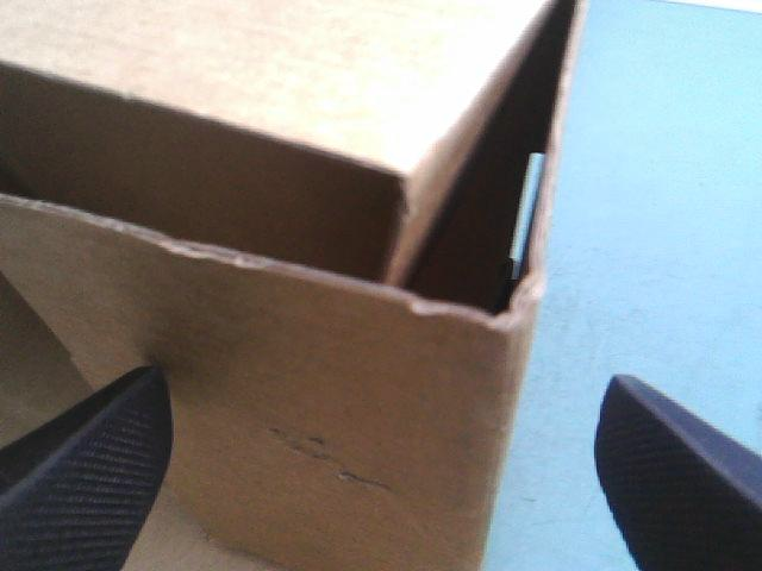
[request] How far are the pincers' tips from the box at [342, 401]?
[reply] 2.0 cm
